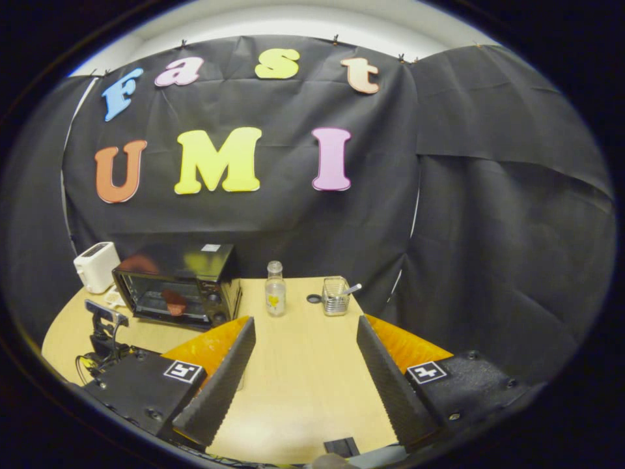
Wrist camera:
camera-to-point (273, 105) distance (centimeters): 68.5
camera-to-point (402, 303) distance (centimeters): 95.5
camera-to-point (208, 135) distance (centimeters): 67.1
